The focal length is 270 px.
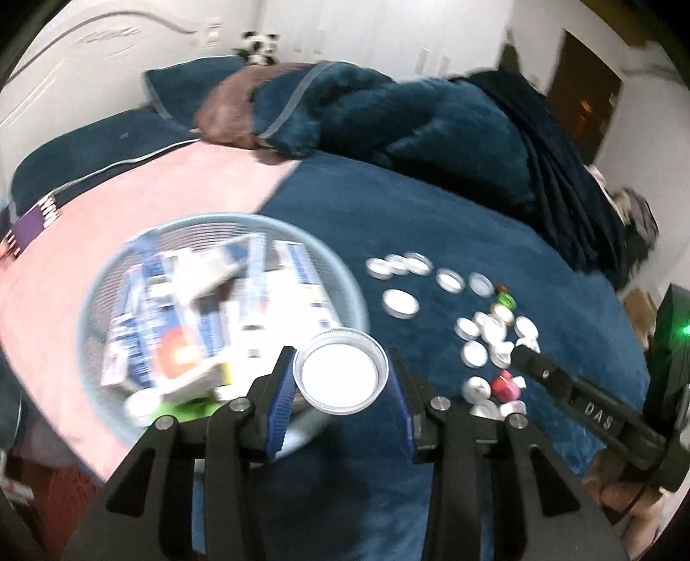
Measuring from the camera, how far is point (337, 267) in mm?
255

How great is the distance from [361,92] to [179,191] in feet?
1.92

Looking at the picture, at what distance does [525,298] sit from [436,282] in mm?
192

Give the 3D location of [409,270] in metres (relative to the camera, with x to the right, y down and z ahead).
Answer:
(0.097, -0.026, 0.392)

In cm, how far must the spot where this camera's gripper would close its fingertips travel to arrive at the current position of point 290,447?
6.8

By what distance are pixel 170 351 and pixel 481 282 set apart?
0.43 metres

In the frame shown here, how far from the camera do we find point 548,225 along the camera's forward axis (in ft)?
1.92

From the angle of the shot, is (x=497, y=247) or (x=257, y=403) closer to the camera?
(x=257, y=403)

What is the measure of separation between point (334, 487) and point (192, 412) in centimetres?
12.6

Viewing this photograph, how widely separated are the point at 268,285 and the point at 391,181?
0.55m

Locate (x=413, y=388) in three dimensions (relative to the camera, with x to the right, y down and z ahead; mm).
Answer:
(24, 35, 86)

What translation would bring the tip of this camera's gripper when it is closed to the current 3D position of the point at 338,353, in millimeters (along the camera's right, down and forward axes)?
(-2, -6, -14)

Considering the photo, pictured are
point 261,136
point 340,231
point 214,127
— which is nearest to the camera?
point 340,231

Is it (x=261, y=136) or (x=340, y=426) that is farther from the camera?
(x=261, y=136)

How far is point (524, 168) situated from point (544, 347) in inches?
20.03

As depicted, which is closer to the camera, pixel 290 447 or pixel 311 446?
pixel 290 447

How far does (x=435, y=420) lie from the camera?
70 mm

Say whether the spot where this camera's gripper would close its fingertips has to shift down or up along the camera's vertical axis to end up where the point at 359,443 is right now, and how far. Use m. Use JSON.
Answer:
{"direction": "down", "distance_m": 0.101}

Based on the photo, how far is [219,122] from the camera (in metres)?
0.60

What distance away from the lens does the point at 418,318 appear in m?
0.32

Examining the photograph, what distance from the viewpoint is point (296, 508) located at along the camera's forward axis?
0.505 ft

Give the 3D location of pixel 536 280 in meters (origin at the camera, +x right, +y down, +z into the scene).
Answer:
(0.404, -0.015, 0.452)

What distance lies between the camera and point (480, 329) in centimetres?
32.0

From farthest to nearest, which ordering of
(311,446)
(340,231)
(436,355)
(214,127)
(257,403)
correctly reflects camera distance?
(214,127) → (340,231) → (436,355) → (311,446) → (257,403)

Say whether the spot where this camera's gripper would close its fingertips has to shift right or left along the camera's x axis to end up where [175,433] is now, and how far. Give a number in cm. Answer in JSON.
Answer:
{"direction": "left", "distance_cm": 4.9}

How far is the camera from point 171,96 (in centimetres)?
63.0

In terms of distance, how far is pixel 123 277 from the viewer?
0.20 m
